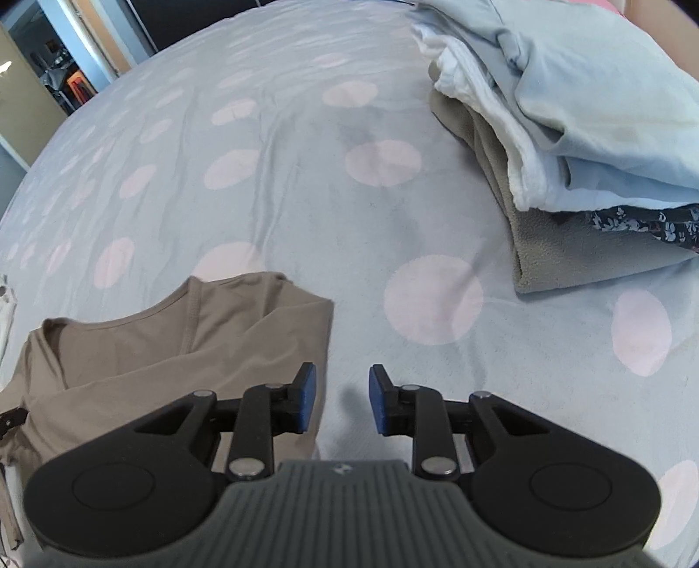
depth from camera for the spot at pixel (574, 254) 17.8 centimeters
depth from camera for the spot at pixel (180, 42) 85.4 centimeters
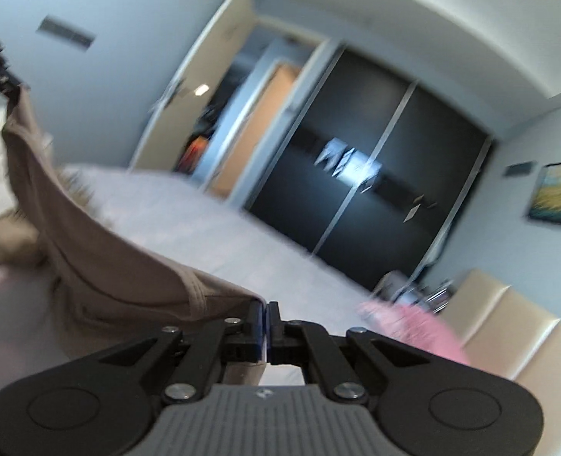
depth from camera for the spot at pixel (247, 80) 331.7 centimeters
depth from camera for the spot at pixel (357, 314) 126.4 centimeters
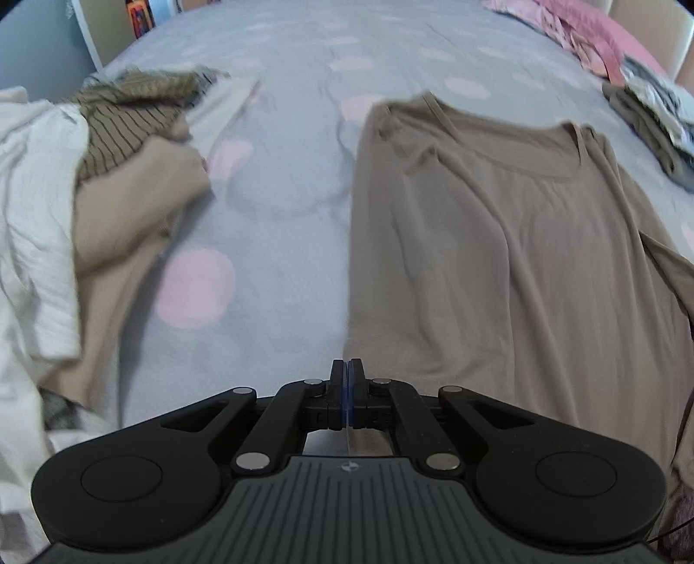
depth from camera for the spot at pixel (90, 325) 17.4 centimeters
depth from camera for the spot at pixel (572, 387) 19.2 centimeters
